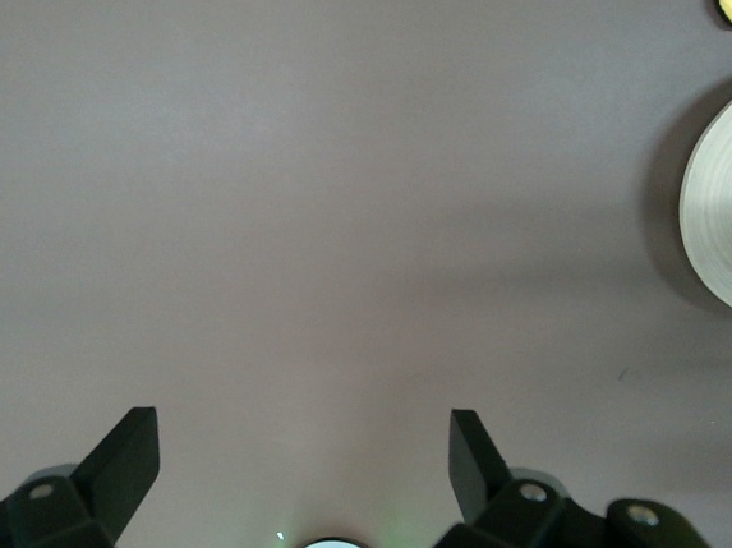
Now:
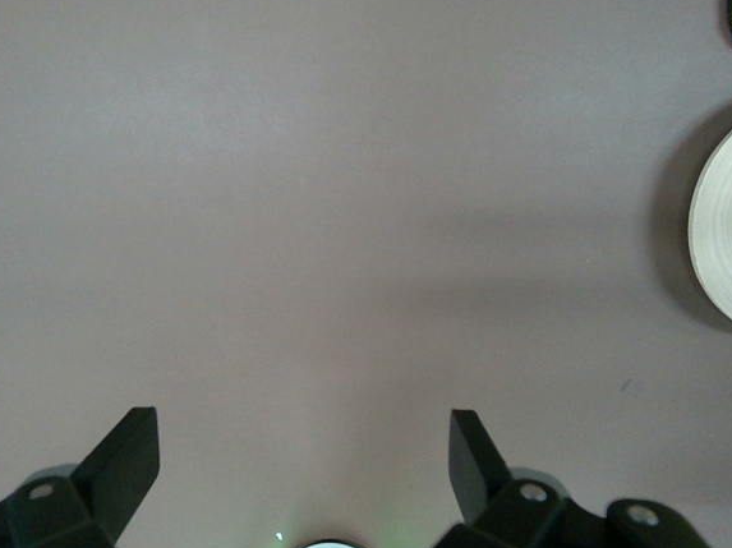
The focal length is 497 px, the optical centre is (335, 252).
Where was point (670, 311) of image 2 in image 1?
[665, 297]
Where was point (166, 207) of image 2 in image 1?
[153, 211]
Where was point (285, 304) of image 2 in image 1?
[276, 304]
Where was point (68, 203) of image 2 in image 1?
[55, 211]
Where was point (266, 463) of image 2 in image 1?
[264, 463]
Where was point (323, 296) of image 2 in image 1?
[314, 295]
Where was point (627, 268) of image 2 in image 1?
[620, 256]
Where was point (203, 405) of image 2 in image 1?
[199, 407]
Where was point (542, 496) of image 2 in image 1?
on the gripper
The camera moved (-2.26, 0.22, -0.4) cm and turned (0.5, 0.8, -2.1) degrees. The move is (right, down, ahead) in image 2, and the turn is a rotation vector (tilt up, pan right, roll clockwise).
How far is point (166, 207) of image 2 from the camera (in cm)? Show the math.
Match in image 1: (153, 211)
Lens distortion: small
Corrected for the turn = (153, 211) rotated by (-0.5, -0.8, 2.1) degrees = (147, 208)
Shift in x = 147 - 166 = -19 px
Pixels from centre = 147 - 335 = -188 px
Depth = (focal length * move right - pixels from centre * move ahead) / shift = (497 * (-2.26) - (-188) * (-0.4)) / (-19) = (-1123.22 - 75.2) / (-19) = -1198.42 / (-19) = 63.1 cm
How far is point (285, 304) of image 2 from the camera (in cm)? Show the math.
Match in image 1: (276, 304)
Lens distortion: small
Corrected for the turn = (276, 304) rotated by (-0.5, -0.8, 2.1) degrees = (267, 306)
Shift in x = 267 - 285 = -18 px
Pixels from centre = 267 - 335 = -68 px
Depth = (focal length * move right - pixels from centre * move ahead) / shift = (497 * (-2.26) - (-68) * (-0.4)) / (-18) = (-1123.22 - 27.2) / (-18) = -1150.42 / (-18) = 63.9 cm
